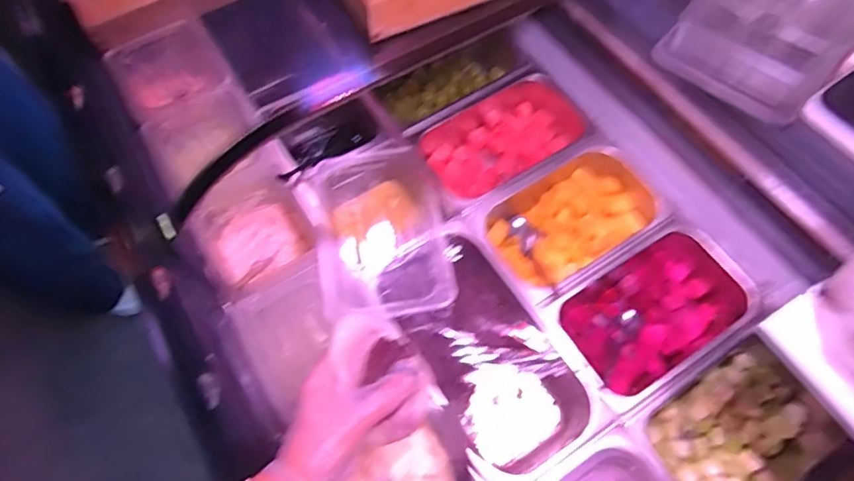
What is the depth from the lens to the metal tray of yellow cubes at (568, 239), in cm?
75.3
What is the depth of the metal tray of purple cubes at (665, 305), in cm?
69.8
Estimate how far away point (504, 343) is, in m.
0.624
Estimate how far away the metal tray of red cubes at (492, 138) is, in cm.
81.7
